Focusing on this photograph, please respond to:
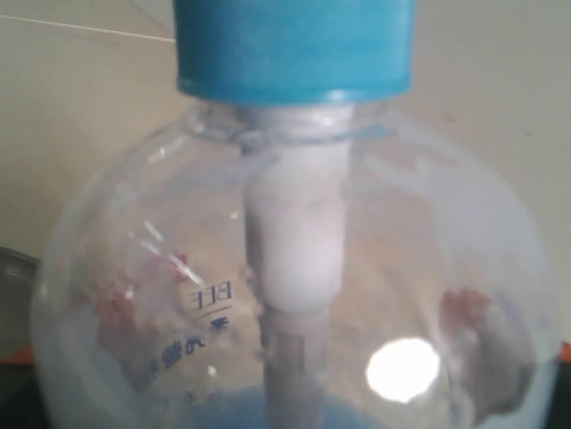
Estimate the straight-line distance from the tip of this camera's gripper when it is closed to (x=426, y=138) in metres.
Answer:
0.344

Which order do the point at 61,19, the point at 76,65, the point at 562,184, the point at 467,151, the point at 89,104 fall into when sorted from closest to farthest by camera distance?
1. the point at 562,184
2. the point at 467,151
3. the point at 89,104
4. the point at 76,65
5. the point at 61,19

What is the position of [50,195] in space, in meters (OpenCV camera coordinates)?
(-0.181, -0.001, 0.344)

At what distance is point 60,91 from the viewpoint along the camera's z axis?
49.0 centimetres

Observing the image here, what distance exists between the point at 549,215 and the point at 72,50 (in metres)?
0.590

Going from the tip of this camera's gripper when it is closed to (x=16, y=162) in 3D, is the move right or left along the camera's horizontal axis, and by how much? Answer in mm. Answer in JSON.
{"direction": "left", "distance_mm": 221}

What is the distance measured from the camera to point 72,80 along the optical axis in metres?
0.521

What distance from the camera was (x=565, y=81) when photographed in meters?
0.342

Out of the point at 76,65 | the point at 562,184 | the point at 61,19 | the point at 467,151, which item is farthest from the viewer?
the point at 61,19

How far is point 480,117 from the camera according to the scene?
15.37 inches

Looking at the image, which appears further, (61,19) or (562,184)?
(61,19)

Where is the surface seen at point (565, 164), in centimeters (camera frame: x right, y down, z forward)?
(22.2, -2.5, 35.0)

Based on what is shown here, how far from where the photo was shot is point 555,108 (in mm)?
350

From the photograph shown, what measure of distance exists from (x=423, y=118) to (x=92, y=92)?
0.369 meters

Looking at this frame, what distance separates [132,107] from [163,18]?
13.39 inches

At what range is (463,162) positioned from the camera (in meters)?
0.402

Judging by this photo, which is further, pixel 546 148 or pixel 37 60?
pixel 37 60

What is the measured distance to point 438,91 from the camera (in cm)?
41.3

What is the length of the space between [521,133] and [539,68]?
0.172 feet

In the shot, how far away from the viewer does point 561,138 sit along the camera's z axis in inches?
13.73

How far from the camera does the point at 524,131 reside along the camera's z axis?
14.51 inches

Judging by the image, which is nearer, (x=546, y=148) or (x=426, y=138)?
(x=546, y=148)

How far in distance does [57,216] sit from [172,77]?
1.171 feet

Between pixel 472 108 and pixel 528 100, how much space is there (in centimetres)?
4.5

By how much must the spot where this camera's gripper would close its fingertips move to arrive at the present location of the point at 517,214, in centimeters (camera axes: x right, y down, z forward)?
(19.9, -1.8, 25.9)

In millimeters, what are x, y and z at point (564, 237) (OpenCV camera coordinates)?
(225, 32, 357)
